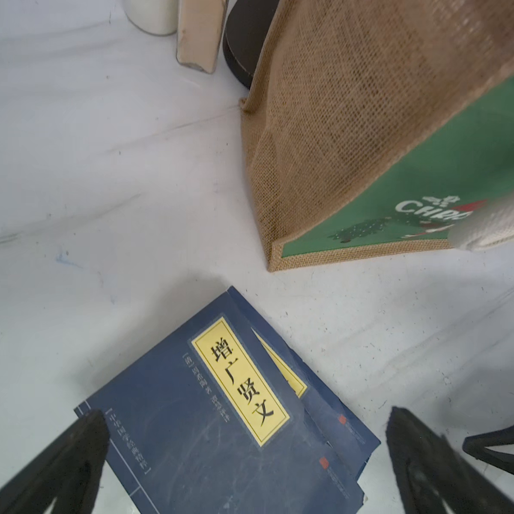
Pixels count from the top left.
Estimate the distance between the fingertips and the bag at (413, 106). Approximately 13.4 centimeters.
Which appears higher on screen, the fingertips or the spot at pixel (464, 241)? The spot at pixel (464, 241).
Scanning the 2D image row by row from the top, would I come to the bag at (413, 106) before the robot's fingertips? Yes.
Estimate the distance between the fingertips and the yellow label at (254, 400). Approximately 13.8 centimeters.
